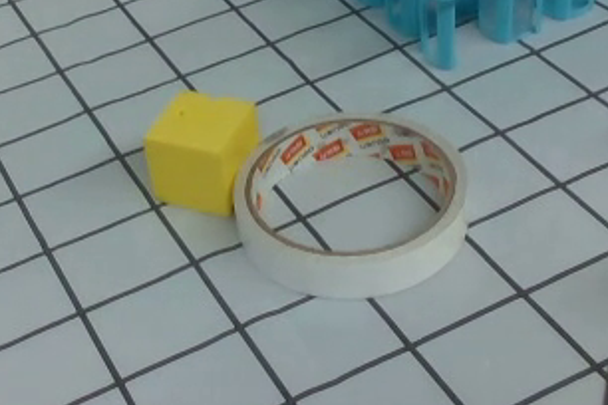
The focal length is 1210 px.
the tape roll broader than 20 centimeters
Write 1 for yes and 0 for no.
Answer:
0
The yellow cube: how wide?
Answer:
I'd put it at 4.0 centimeters.
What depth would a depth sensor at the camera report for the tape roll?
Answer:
44.5 centimeters, roughly.
